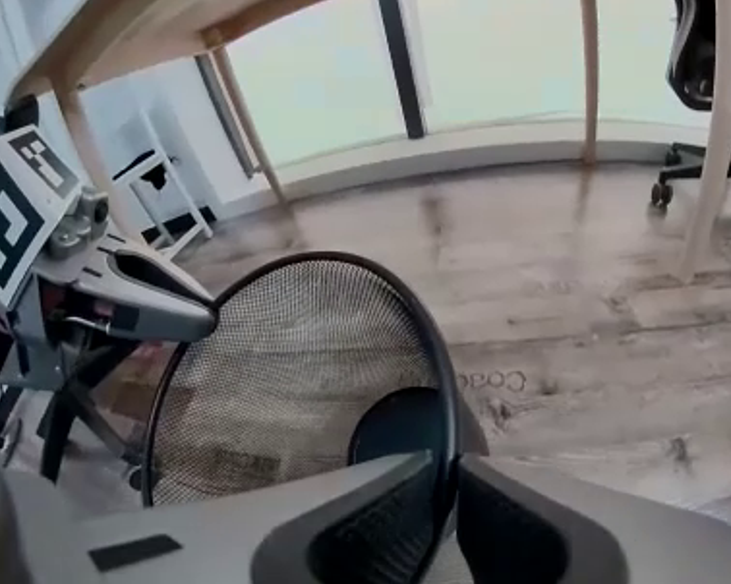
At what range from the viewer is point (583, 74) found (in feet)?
2.908

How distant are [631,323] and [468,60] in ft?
4.069

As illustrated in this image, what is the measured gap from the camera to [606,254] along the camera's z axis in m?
0.493

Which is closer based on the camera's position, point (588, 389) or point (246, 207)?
point (588, 389)

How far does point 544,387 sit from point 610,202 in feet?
2.082

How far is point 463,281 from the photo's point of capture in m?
0.582

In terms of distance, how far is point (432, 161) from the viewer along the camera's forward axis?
1.037 m

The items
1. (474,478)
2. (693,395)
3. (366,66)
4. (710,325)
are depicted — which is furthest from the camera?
(366,66)

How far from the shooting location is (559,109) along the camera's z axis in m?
1.016

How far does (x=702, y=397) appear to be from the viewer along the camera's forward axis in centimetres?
22.7

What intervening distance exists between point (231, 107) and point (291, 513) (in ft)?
5.848

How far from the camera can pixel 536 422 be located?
32.9 cm

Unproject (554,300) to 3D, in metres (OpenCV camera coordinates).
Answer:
(0.342, 0.011, 0.463)

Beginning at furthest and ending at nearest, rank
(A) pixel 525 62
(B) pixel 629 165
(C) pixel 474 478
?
1. (A) pixel 525 62
2. (B) pixel 629 165
3. (C) pixel 474 478

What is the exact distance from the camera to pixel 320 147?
1.456 meters

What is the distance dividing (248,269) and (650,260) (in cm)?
109.8

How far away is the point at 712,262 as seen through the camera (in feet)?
1.179

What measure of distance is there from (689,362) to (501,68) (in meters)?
1.305

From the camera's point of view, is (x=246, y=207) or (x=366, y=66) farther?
(x=246, y=207)

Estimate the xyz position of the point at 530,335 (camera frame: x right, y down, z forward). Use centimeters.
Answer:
(27.2, 7.1, 43.1)

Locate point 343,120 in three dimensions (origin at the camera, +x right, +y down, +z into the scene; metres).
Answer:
(-0.136, -0.807, 1.341)

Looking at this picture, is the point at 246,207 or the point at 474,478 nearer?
the point at 474,478

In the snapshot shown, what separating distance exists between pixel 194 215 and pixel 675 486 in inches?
67.07
